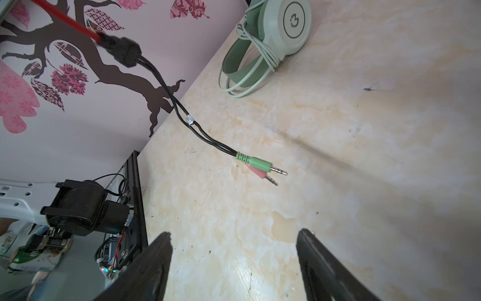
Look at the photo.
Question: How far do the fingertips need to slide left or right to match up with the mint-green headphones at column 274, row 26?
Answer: Right by 0.074 m.

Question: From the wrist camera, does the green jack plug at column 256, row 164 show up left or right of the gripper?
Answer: Right.

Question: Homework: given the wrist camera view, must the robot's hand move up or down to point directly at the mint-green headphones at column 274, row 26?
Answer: Up.

